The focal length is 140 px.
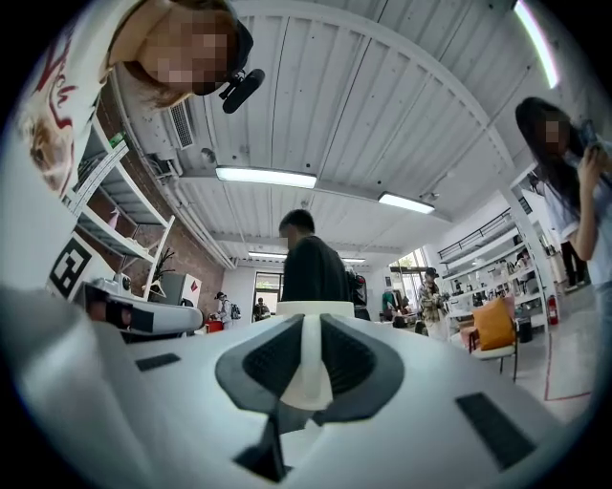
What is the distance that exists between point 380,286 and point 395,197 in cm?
454.6

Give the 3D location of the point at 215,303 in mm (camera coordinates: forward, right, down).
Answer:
(3969, -3035, 1903)

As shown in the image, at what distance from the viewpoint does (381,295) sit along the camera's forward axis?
17.336 ft

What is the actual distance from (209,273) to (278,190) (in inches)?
130.74

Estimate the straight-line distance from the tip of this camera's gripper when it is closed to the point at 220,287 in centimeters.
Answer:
554.0

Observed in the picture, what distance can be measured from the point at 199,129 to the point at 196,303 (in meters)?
2.642

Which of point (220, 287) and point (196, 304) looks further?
point (220, 287)

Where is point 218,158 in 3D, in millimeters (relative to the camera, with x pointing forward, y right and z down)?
(1621, -1263, -1187)

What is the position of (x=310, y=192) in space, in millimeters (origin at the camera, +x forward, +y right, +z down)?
(2363, 1, -875)

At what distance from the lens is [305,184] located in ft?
5.700

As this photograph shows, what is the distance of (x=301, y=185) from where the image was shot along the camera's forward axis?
174.4 centimetres

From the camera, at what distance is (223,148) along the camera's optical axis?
1.547 m

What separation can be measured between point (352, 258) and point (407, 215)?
198.1 cm

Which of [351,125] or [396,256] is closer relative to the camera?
[351,125]

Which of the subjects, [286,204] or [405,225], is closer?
[286,204]

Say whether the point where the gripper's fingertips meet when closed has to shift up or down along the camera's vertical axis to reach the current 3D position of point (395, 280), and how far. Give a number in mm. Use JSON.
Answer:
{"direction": "down", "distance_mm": 1432}

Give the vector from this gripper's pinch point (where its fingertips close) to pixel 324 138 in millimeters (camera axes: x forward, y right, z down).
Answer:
(1440, 184, -1351)

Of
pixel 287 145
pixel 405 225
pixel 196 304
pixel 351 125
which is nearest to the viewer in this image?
pixel 351 125

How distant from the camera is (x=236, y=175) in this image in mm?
1522

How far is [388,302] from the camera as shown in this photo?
509.0cm

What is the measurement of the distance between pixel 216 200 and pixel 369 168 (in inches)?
107.32

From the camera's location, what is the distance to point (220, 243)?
385.4 cm

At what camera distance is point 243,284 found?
15.615 ft

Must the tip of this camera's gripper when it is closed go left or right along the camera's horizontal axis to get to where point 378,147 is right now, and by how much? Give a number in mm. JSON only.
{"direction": "right", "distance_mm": 906}

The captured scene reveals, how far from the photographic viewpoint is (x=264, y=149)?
64.74 inches

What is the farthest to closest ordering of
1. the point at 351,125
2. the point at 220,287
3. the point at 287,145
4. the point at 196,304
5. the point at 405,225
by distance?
the point at 220,287 → the point at 405,225 → the point at 196,304 → the point at 287,145 → the point at 351,125

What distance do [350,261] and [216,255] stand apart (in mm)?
4003
